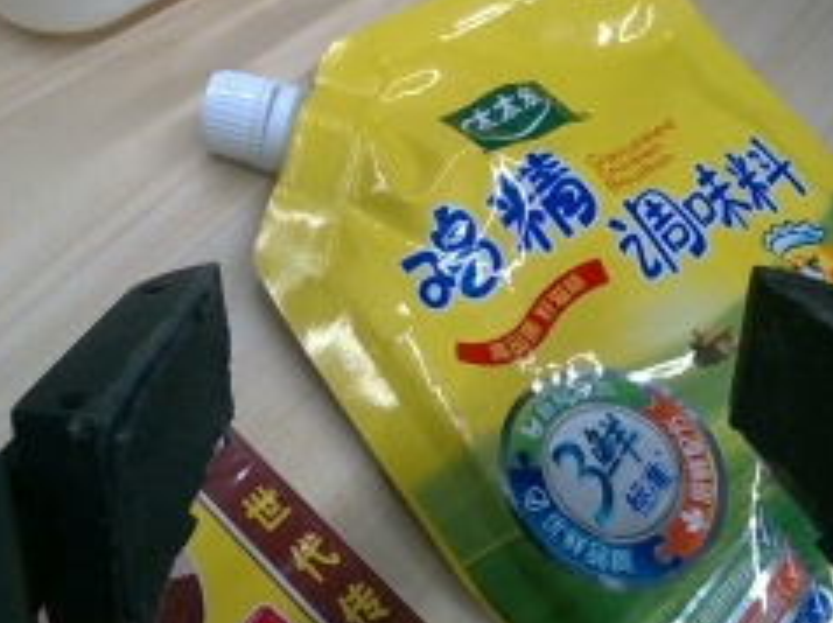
Pushing it away from the image centre, which direction does the red-and-yellow packet seen at <253, 617> go: right or left?
left
Treating the picture as a map oriented with south at the top, which is further south: the white cap seen at <246, 120> or the red-and-yellow packet seen at <253, 617>?
the white cap
